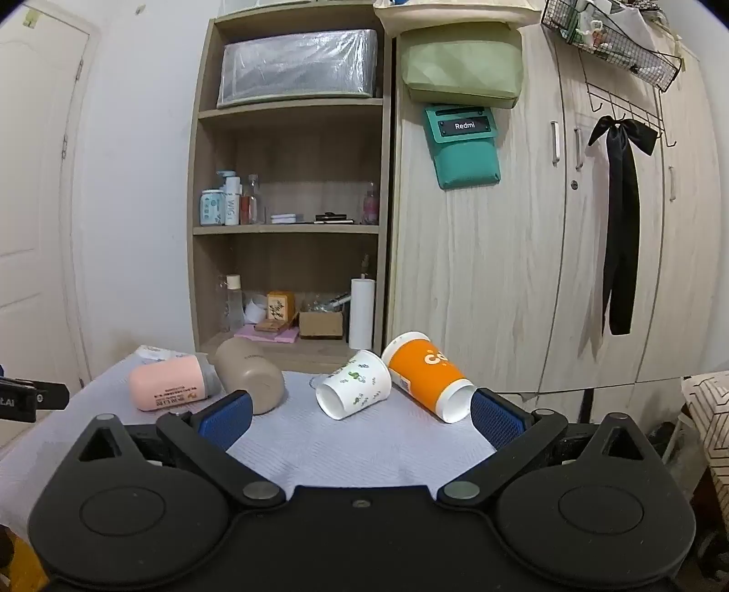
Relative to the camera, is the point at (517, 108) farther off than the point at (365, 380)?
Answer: Yes
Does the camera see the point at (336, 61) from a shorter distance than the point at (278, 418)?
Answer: No
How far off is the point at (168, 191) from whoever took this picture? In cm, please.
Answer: ~105.4 cm
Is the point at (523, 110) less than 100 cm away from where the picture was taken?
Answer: Yes
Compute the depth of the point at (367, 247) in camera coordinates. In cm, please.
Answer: ~101.5 cm
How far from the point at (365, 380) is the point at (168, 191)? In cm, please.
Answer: ~110.7 cm
